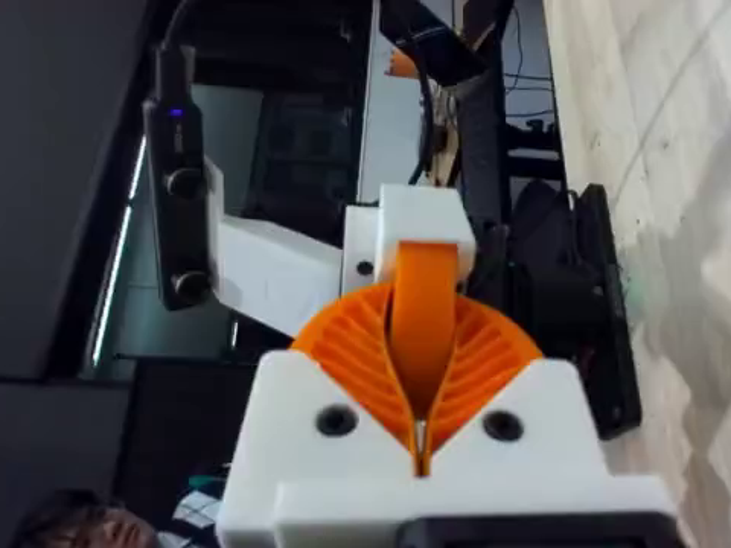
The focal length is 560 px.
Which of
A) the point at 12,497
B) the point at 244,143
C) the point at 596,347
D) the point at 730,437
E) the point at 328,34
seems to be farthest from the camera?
the point at 244,143

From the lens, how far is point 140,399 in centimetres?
182.8

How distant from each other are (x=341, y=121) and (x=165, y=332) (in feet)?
5.203

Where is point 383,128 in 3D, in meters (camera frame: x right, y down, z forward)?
(0.071, -0.580, 2.208)

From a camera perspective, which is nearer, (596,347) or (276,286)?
(276,286)

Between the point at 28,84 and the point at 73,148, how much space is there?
17.10 inches

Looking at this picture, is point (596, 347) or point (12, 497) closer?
point (596, 347)

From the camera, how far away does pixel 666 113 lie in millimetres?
353

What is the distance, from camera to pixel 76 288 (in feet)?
7.889

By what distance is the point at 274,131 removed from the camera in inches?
122.34

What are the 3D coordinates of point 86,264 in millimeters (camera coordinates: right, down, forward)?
(-1187, -44, 2468)

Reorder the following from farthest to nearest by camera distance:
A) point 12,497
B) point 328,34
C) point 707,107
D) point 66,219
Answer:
point 328,34 > point 66,219 > point 12,497 > point 707,107

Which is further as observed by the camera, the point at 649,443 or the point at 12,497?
the point at 12,497

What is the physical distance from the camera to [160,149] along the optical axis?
0.288 metres

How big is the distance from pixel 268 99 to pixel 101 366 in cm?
161.4

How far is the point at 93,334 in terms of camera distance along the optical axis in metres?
2.513

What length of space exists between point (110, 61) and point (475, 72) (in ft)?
8.053

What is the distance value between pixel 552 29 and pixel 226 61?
249.8 centimetres

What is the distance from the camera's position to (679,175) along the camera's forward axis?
33.2 centimetres

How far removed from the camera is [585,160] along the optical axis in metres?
0.490

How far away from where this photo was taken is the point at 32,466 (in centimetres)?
196.2

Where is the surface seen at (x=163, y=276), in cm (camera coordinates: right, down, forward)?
(-11.4, 0.1, 32.5)

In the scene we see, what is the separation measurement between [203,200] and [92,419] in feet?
6.605
